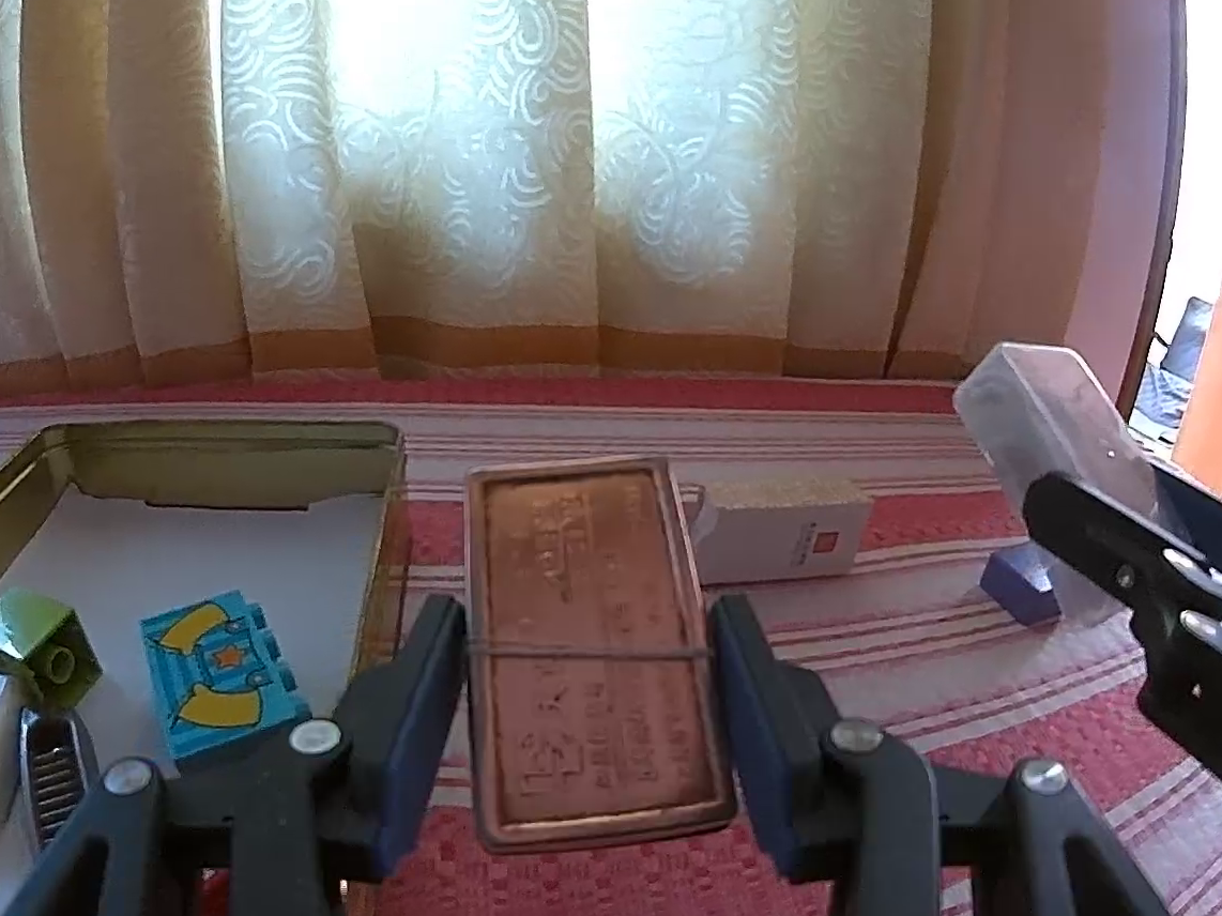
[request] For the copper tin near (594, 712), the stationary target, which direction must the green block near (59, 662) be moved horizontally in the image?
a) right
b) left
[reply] a)
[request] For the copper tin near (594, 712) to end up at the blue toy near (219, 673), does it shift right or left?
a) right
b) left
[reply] b)
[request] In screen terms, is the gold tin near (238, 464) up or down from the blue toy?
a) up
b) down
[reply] a)
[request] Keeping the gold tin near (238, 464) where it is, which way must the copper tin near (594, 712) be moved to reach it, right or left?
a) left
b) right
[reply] a)
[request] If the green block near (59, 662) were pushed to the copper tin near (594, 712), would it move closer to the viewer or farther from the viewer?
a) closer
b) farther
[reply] a)
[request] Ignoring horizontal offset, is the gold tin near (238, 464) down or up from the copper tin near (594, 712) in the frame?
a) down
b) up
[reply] b)
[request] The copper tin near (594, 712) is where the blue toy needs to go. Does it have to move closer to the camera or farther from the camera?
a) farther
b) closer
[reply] b)
